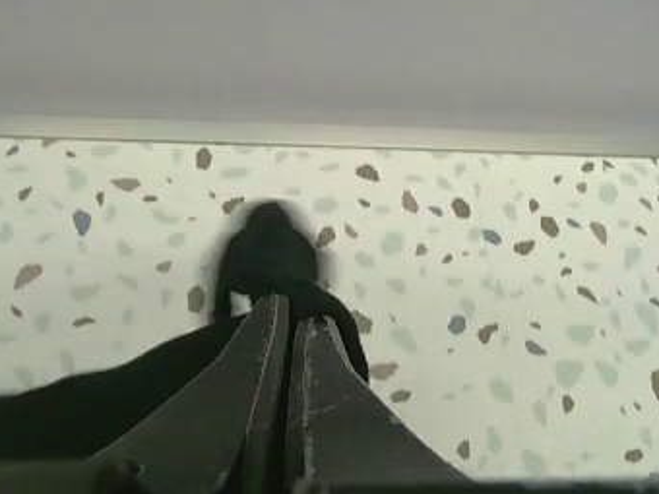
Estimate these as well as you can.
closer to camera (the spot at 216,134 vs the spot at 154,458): the spot at 154,458
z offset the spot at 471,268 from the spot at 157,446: 481 millimeters
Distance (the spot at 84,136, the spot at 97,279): 125 millimeters
